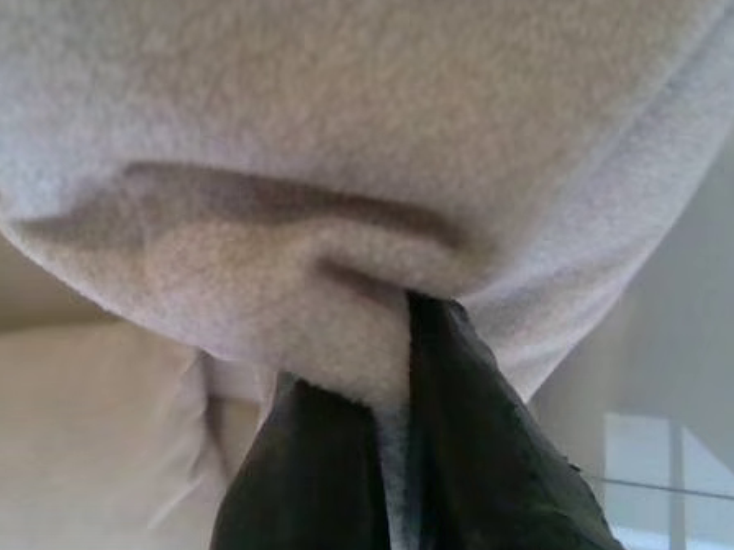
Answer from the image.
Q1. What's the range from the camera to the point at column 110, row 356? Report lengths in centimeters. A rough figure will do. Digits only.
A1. 43

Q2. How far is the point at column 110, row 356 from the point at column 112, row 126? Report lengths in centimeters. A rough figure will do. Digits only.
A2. 40

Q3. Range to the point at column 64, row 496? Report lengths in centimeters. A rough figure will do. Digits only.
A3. 44

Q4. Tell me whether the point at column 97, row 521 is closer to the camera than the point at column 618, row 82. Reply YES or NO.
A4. NO

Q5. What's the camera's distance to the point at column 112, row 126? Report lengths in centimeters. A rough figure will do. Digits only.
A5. 6

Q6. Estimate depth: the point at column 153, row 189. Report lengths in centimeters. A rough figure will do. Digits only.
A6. 6

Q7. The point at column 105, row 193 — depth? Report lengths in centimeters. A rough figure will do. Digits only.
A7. 7

